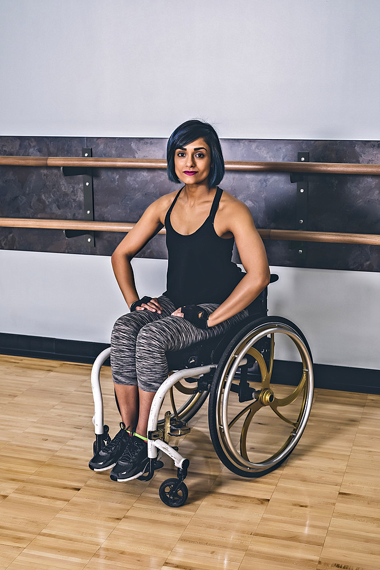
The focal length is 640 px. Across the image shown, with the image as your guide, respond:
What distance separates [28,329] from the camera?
316 cm

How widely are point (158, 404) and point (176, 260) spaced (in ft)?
1.72

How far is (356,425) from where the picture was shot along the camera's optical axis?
2396 mm

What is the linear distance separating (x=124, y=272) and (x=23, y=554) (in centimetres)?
95

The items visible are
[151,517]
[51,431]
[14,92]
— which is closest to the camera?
[151,517]

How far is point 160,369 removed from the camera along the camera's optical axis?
1.86 metres

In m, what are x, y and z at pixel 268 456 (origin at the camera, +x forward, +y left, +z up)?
(2.15, -0.26, -0.58)

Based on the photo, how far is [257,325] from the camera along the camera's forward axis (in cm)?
190

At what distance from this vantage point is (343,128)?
255 cm

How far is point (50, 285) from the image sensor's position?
3.08 meters

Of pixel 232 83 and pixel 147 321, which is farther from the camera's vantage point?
pixel 232 83

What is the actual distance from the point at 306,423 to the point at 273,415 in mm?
356

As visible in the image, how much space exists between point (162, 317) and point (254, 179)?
0.89 metres

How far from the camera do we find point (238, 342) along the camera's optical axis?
1.84m

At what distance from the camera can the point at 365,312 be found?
267 cm

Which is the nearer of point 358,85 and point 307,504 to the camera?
point 307,504

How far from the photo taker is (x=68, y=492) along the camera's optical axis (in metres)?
1.92

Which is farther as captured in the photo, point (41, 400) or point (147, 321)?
point (41, 400)

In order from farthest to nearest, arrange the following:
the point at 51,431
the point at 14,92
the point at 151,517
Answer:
the point at 14,92 → the point at 51,431 → the point at 151,517

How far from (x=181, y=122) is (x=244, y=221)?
890mm

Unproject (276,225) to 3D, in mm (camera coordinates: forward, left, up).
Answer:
(2689, -364, 250)

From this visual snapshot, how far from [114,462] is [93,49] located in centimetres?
178

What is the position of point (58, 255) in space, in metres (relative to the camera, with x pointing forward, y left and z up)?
(3.04, 0.62, 0.14)
